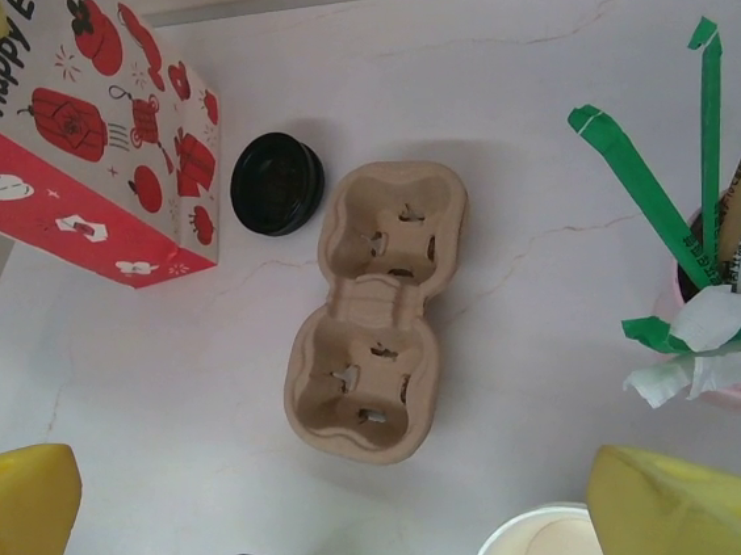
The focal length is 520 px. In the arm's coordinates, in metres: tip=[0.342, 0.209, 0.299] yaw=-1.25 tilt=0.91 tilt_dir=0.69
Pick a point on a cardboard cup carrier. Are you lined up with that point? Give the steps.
Cardboard cup carrier: at (375, 310)
Spot straight below the gripper: (515, 478)
Offset right in the picture ≈ -0.073 m
Offset up in the picture ≈ 0.109 m
Picture right, in the arm's axes = (cos(yaw), sin(yaw)) = (cos(-1.25), sin(-1.25)) = (0.315, -0.949)
Picture up, in the arm's axes = (-sin(yaw), cos(yaw)) = (0.949, 0.315)
Move = offset right × picture right + offset up × picture up = -0.073 × (0.315, -0.949) + 0.109 × (0.949, 0.315) = (0.080, 0.104) m
Target = tip + move = (0.342, 0.209) + (0.080, 0.104) = (0.422, 0.313) m
Length of the move = √(0.080² + 0.104²) = 0.131 m
Lined up (within 0.02 m)? 0.131 ≥ 0.02, so no
